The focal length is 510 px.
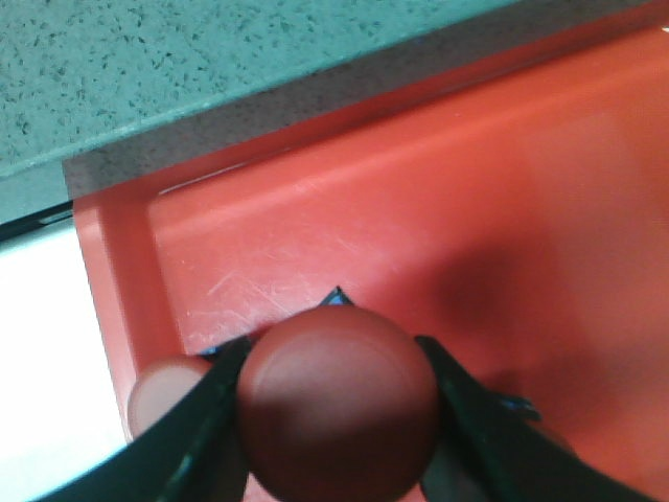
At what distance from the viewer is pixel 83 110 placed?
18.4 centimetres

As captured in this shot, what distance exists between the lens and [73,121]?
0.184m

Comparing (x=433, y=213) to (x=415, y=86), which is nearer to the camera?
(x=415, y=86)

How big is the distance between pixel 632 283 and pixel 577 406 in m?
0.062

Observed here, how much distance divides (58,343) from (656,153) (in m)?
0.316

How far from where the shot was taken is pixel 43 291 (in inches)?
10.96

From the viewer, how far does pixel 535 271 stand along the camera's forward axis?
24.8cm

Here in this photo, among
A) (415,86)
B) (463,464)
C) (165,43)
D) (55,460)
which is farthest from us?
(55,460)

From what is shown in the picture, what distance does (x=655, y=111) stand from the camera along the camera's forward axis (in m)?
0.252

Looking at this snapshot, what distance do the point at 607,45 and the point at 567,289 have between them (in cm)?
12.4

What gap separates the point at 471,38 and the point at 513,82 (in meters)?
0.081

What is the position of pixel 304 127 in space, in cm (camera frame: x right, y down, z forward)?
(-1.2, -5.1, 23.4)

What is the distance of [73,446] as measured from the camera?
0.871 feet

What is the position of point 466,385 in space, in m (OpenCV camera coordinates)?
(0.024, 0.026, 0.091)

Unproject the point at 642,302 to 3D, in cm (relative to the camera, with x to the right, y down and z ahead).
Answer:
(14.4, 2.9, 24.0)

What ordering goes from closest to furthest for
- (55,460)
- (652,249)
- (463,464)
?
(463,464) → (652,249) → (55,460)

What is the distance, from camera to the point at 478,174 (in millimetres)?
258

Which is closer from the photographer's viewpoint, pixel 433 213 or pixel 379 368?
pixel 379 368

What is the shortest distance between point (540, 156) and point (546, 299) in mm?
70

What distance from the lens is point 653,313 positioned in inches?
9.40

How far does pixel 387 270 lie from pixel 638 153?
5.24 inches

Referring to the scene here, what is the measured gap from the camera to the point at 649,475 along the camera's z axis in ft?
0.756

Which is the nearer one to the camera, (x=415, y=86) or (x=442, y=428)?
(x=442, y=428)
